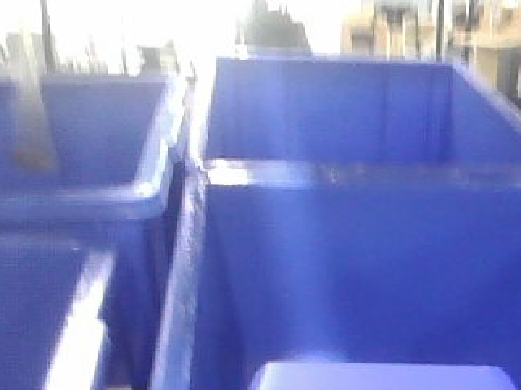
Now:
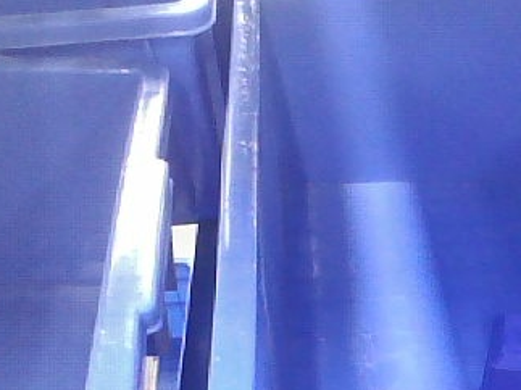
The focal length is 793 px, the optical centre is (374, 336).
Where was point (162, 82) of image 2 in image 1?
[108, 255]
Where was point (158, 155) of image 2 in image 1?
[99, 317]
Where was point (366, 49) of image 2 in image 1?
[304, 233]
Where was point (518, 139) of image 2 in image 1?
[446, 317]
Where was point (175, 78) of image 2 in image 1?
[123, 256]
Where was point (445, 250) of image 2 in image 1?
out of view
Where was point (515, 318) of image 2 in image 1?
out of view
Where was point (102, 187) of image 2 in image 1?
[40, 353]
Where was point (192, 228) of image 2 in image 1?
out of view
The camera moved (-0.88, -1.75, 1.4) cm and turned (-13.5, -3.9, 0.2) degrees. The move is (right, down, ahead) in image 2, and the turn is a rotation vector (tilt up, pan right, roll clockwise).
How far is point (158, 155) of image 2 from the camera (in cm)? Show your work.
Same point in image 1: (99, 317)
Lens distortion: small
With the camera's turn undone = (99, 317) rotated by (13.5, 3.9, -0.2) degrees = (150, 129)
Disparity in y = 129 − 155 = -26 px
Pixels from centre = 129 − 336 = -207 px
Depth = (focal length × move down − pixels from centre × move ahead) ÷ disparity = (793 × (-1.75) − (-207) × 1.4) ÷ (-26) = (-1387.75 − (-289.8)) ÷ (-26) = -1097.95 ÷ (-26) = 42.2 cm
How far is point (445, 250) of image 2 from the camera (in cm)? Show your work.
Same point in image 1: out of view, so can't triangulate
Estimated depth ≈ 62.9 cm
